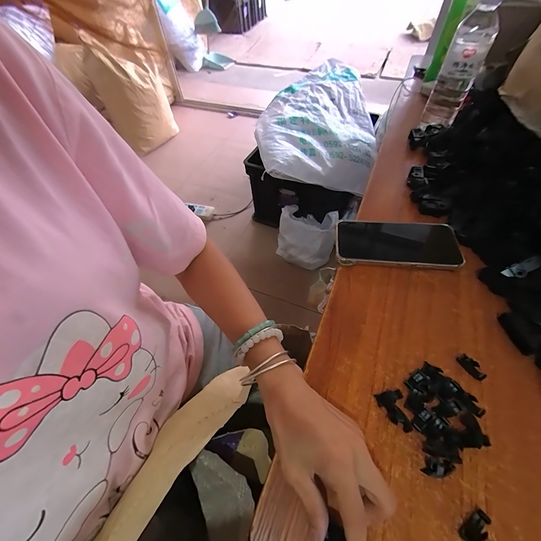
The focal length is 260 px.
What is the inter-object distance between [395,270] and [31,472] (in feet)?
1.280

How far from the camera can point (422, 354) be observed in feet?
0.944

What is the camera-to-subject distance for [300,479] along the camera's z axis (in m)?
0.197

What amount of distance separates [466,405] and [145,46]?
2.002 metres

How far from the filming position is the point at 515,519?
0.682ft

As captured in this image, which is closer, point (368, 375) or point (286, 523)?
point (286, 523)

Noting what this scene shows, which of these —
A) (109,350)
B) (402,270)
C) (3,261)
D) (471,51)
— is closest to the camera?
(3,261)

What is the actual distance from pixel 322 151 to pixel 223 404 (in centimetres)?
73.8

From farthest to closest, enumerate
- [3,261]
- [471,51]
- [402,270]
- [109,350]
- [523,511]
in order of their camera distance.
[471,51]
[402,270]
[523,511]
[109,350]
[3,261]

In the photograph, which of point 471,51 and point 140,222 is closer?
point 140,222

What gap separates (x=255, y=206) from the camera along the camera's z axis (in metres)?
1.219

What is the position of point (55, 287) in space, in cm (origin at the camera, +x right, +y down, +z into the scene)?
(-11.2, 0.9, 13.5)

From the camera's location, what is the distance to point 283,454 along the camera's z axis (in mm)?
202

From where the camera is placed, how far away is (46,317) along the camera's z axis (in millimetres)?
131

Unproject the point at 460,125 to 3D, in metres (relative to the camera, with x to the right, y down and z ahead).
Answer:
(0.366, -0.278, 0.498)

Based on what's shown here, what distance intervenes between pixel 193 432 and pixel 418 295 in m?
0.305

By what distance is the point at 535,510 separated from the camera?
0.690 feet

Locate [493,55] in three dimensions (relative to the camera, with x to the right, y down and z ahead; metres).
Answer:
(0.461, -0.444, 0.535)

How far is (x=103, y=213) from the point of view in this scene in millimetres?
187

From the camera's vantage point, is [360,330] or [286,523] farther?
[360,330]

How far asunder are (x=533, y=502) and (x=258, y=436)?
0.844 feet

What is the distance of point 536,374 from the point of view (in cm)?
27.1

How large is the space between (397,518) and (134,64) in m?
1.896
